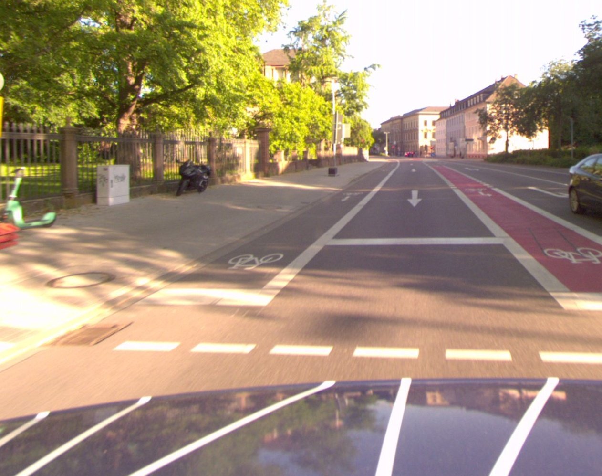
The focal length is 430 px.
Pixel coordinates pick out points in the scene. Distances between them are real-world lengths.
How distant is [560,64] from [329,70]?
88.2ft

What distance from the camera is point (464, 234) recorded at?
326 inches

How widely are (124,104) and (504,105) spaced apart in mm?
44547

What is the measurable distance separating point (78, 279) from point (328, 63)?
49.7m

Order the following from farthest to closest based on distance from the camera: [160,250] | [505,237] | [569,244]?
[160,250], [505,237], [569,244]

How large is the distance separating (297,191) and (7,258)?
37.6ft

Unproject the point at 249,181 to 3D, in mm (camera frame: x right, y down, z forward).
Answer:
(-2353, -2848, 22471)

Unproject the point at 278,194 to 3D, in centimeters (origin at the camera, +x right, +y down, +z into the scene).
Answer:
(-73, -173, 1748)

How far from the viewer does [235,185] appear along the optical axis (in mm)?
20489

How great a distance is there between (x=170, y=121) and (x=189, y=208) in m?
12.7

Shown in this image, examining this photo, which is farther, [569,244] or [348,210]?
[348,210]

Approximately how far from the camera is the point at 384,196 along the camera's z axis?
15924 mm

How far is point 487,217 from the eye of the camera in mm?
9948

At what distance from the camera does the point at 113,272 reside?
24.0ft

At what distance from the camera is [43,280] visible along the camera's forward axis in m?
7.09

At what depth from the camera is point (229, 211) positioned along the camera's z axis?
12.9 m

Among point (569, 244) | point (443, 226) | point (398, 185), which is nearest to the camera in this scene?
point (569, 244)

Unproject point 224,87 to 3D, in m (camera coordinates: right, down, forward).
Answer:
(-3.05, -6.26, 18.55)

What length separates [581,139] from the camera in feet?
142

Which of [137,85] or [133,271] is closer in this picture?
[133,271]

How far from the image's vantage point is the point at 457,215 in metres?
10.6

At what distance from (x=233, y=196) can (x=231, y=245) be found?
730 cm

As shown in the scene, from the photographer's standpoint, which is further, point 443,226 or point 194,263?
point 443,226
